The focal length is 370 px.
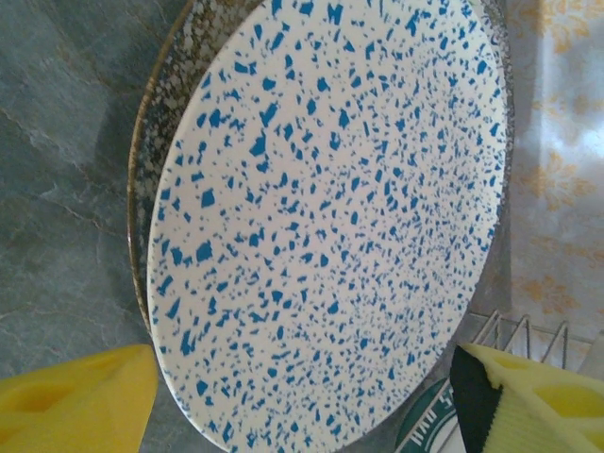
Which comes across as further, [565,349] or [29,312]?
[565,349]

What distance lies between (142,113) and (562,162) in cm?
33.3

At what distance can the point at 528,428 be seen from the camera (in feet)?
0.204

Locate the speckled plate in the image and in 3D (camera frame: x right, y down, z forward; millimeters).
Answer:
(329, 217), at (15, -5, 171)

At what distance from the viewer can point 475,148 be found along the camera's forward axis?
0.780 ft

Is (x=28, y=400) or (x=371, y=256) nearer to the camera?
(x=28, y=400)

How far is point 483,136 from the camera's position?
237 mm

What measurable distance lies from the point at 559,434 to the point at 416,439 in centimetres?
27.8

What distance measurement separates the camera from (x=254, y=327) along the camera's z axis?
0.158 m

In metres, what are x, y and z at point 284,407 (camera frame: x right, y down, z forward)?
(-0.006, 0.090, 0.184)

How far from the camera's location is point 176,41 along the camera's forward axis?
11.5cm

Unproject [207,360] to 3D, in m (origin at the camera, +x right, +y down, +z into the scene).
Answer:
(-0.035, 0.051, 0.143)

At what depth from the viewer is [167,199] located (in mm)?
111

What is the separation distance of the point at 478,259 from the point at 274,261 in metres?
0.185

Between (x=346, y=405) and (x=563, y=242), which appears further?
(x=563, y=242)

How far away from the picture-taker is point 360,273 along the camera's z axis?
0.644 feet

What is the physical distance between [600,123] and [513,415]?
0.298m

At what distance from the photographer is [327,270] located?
0.586 feet
